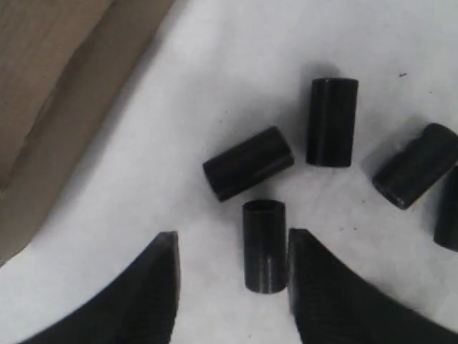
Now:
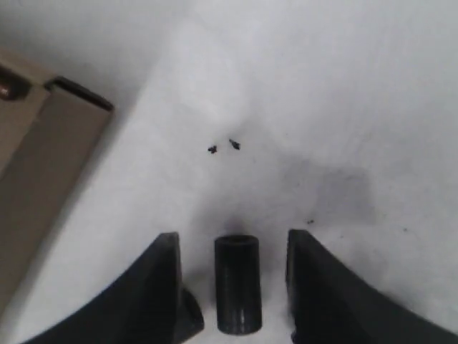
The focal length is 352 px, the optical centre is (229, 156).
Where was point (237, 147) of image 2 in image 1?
out of view
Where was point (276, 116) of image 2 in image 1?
out of view
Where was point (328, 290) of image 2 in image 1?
on the gripper
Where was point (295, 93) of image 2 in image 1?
out of view
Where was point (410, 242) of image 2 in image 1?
out of view
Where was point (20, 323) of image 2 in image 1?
[81, 174]
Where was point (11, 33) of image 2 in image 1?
out of view
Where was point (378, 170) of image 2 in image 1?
out of view
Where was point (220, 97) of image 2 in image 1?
out of view
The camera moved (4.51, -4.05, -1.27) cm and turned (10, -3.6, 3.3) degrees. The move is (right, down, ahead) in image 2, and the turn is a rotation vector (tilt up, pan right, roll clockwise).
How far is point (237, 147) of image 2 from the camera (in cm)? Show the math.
Match in image 1: out of view, so can't triangulate
Estimated depth ≈ 16.9 cm
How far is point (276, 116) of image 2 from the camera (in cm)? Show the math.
Match in image 1: out of view, so can't triangulate
Estimated depth ≈ 16.9 cm
